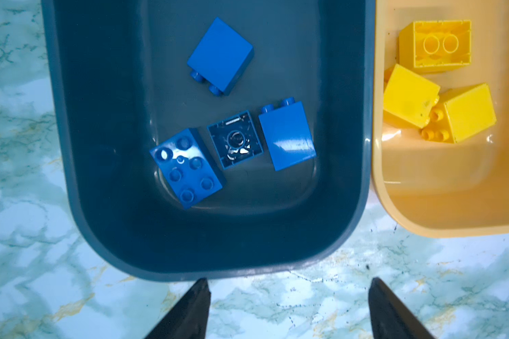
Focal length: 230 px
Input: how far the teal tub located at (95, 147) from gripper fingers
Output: ~128 mm
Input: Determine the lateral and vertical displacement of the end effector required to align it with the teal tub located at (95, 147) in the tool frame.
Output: left 108 mm, up 35 mm
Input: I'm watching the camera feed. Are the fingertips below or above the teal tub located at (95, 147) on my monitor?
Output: below
